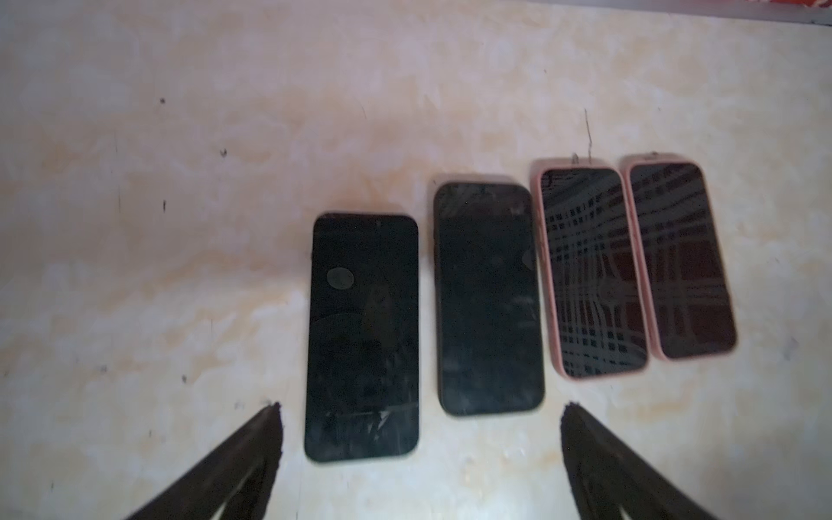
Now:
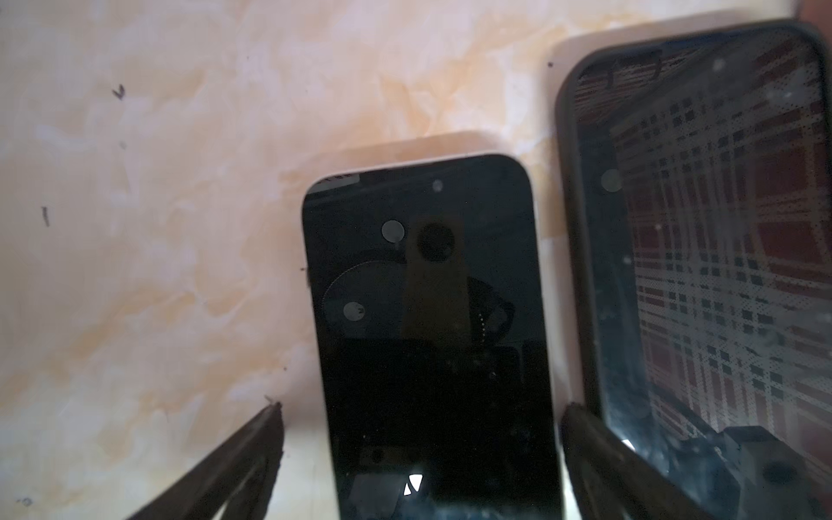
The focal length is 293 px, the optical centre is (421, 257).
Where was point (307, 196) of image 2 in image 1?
[317, 219]
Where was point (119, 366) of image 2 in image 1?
[189, 292]
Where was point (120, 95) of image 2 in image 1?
[223, 154]
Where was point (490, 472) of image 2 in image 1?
[386, 359]
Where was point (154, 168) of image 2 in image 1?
[234, 192]
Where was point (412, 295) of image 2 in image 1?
[360, 270]
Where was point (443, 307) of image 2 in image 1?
[374, 277]
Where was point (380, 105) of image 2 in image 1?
[356, 184]
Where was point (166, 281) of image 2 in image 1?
[228, 249]
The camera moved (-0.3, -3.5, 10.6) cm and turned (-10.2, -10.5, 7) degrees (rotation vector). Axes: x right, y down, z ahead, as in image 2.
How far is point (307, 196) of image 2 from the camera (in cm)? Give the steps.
In image 1: (317, 219)
Lens distortion: small
Without the rotation = (317, 219) rotated by (10.2, 10.5, -7) degrees = (365, 177)
Disparity in x = 365 - 307 = 58 px
Pixels from centre = 365 - 421 = -56 px
Depth = (focal length × move right - pixels from centre × move ahead) / disparity = (293 × (-0.3) - (-56) × 10.6) / 58 = (-87.9 - (-593.6)) / 58 = 505.7 / 58 = 8.7 cm
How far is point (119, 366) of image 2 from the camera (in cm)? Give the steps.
In image 1: (189, 292)
Lens distortion: small
Without the rotation = (189, 292) rotated by (10.2, 10.5, -7) degrees = (270, 260)
Disparity in x = 270 - 119 = 151 px
Pixels from centre = 270 - 421 = -151 px
Depth = (focal length × move right - pixels from centre × move ahead) / disparity = (293 × (-0.3) - (-151) × 10.6) / 151 = (-87.9 - (-1600.6)) / 151 = 1512.7 / 151 = 10.0 cm
